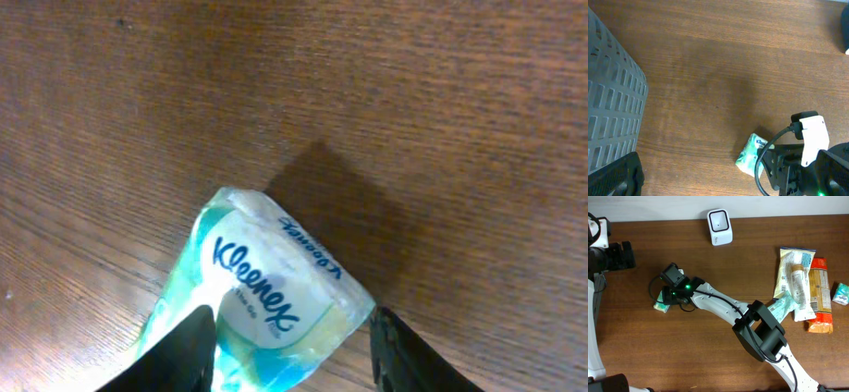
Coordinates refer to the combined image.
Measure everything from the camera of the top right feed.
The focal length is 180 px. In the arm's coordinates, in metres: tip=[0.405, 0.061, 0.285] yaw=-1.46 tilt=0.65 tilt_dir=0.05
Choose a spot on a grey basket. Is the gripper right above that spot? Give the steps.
Grey basket: at (592, 98)
Spot straight below the gripper: (723, 139)
Offset right in the image: about -0.152 m
Offset up in the image: about 0.052 m
Image right, in the arm's axes = (cos(yaw), sin(yaw)) = (cos(-1.46), sin(-1.46)) = (0.111, -0.994)
Image up, in the arm's axes = (-sin(yaw), cos(yaw)) = (0.994, 0.111)
Move = offset right * image right + offset up * image up = -0.152 * (0.111, -0.994) + 0.052 * (0.994, 0.111) = (0.035, 0.157) m
Target = tip + move = (0.405, 0.061) + (0.035, 0.157) = (0.440, 0.218) m
Length of the move = sqrt(0.035^2 + 0.157^2) = 0.161 m
Lined up (within 0.02 m)? 0.161 >= 0.02, so no
